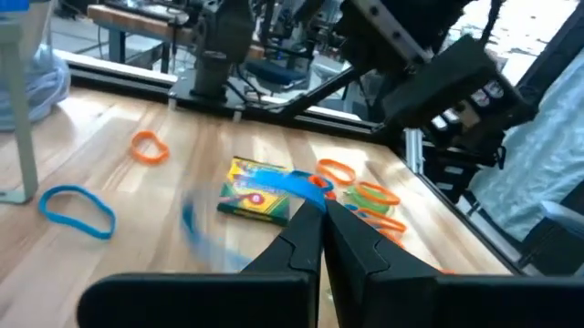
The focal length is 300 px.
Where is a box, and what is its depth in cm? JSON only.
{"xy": [250, 200], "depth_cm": 30.6}
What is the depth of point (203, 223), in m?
0.275
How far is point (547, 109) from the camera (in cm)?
184.1
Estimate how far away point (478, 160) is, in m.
0.648
